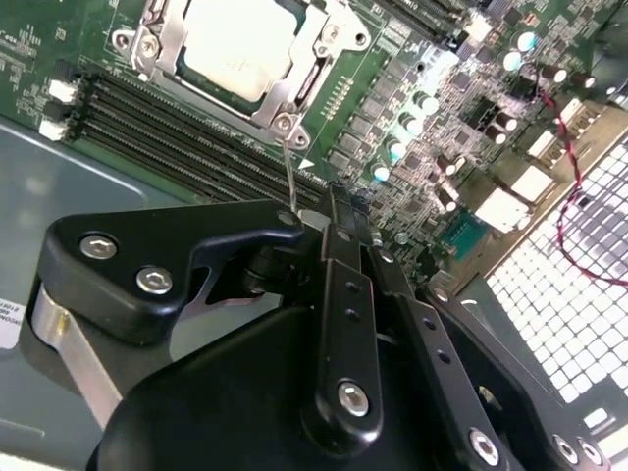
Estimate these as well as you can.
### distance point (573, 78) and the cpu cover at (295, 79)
about 0.135 m

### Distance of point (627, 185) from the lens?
about 0.157 m

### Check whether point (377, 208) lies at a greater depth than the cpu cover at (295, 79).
yes

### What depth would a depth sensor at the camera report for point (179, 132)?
about 0.197 m

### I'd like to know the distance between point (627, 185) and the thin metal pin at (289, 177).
about 0.150 m

